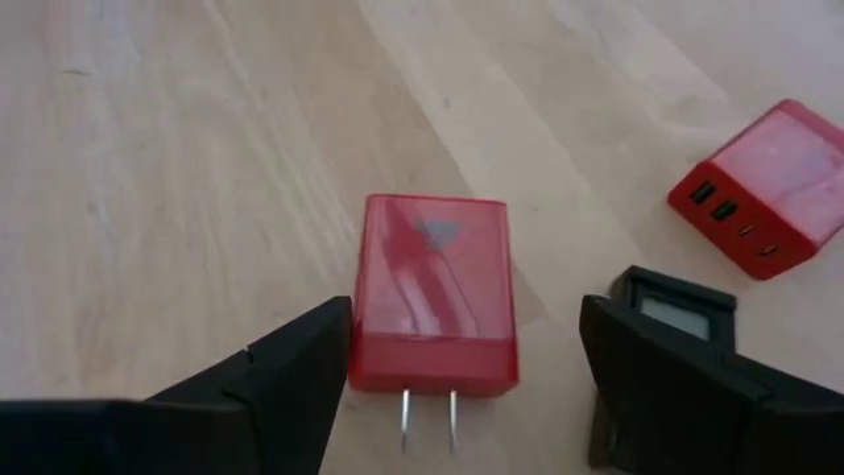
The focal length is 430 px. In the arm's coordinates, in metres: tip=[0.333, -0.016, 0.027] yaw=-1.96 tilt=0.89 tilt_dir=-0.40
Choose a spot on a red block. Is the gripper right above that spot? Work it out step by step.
Red block: at (435, 323)
Where the gripper would land: (462, 322)
Error right in the picture: about -0.007 m
Error up in the picture: about -0.001 m
Picture right, in the arm's axes = (cos(yaw), sin(yaw)) = (cos(-1.96), sin(-1.96)) = (-0.379, -0.925)
Picture up, in the arm's axes = (-sin(yaw), cos(yaw)) = (0.925, -0.379)
Move = error right * picture right + error up * picture up = -0.007 * (-0.379, -0.925) + (-0.001) * (0.925, -0.379) = (0.002, 0.007) m
New position = tip + move = (0.333, -0.016) + (0.002, 0.007) = (0.335, -0.009) m
Distance to move = sqrt(0.002^2 + 0.007^2) = 0.007 m
Lined up (within 0.02 m)? 0.007 < 0.02, so yes
